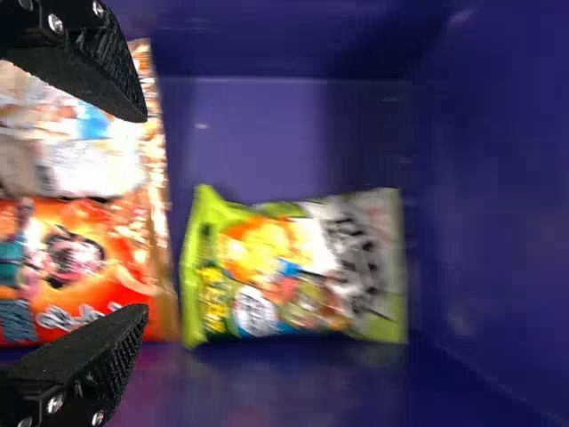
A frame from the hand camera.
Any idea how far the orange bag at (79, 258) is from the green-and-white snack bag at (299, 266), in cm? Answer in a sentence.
Taking depth into account, the orange bag at (79, 258) and the green-and-white snack bag at (299, 266) are 21.0cm apart.
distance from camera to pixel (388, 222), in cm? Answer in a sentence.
Relative to the camera, pixel (388, 222) sits at a depth of 38.5cm.
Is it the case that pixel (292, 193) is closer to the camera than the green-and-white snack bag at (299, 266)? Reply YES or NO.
NO
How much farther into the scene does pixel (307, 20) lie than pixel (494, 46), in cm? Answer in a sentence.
The front-to-back separation from pixel (494, 46) back to pixel (307, 20) is 5.4cm.
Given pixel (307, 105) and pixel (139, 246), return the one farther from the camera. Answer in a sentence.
Depth comparison of pixel (307, 105) and pixel (139, 246): the farther is pixel (307, 105).
